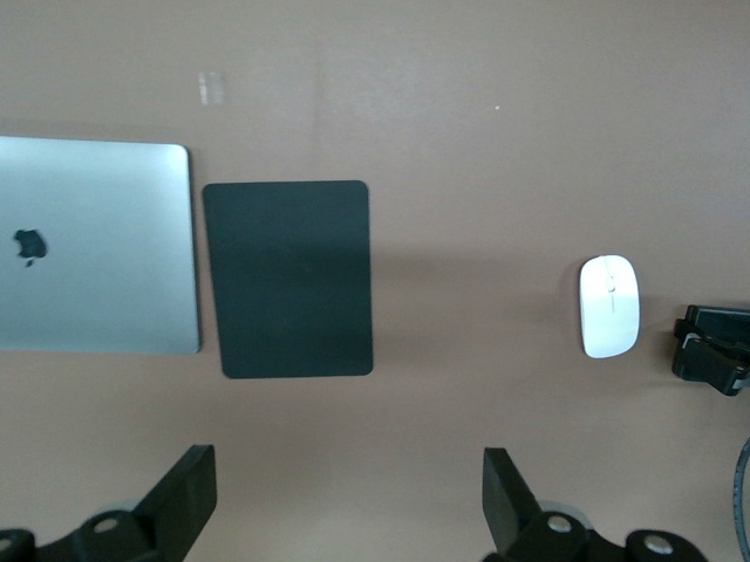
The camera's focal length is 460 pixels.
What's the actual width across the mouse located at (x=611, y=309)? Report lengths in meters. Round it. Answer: 0.06 m.
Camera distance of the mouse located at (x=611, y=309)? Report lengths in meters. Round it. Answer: 0.46 m.
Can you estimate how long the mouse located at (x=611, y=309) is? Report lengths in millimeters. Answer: 109 mm.
